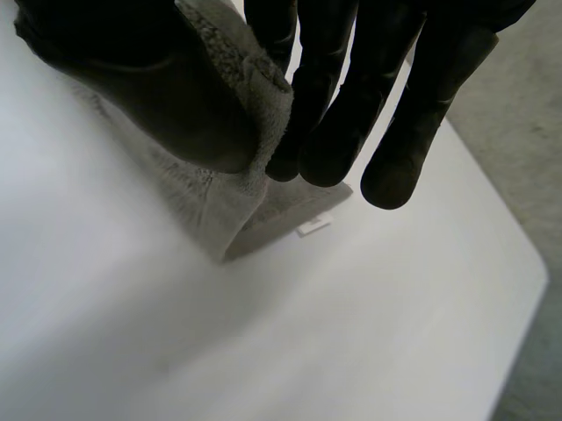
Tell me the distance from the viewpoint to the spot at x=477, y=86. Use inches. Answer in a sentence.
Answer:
In camera coordinates, the spot at x=477, y=86 has a depth of 24.2 inches.
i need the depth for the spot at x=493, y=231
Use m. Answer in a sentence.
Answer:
The spot at x=493, y=231 sits 0.578 meters from the camera.
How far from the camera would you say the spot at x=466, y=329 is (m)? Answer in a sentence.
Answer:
The range from the camera to the spot at x=466, y=329 is 0.428 meters.
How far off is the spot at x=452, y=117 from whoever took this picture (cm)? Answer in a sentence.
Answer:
From where the picture was taken, the spot at x=452, y=117 is about 65.7 centimeters away.
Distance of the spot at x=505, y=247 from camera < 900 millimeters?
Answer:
yes
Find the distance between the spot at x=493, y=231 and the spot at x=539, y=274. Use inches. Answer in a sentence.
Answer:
A string stretched from the spot at x=493, y=231 to the spot at x=539, y=274 would measure 4.7 inches.
